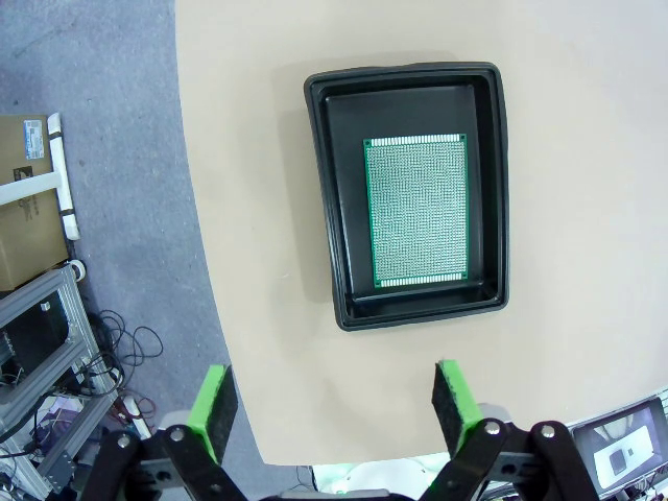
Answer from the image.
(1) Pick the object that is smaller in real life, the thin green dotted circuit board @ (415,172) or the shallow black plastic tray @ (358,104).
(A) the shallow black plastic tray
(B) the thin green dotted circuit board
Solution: B
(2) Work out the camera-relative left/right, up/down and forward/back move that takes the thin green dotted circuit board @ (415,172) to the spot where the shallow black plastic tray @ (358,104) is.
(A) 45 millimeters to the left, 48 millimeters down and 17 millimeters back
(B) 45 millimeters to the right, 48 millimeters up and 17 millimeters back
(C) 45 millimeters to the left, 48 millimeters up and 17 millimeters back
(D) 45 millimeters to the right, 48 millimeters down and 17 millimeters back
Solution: C
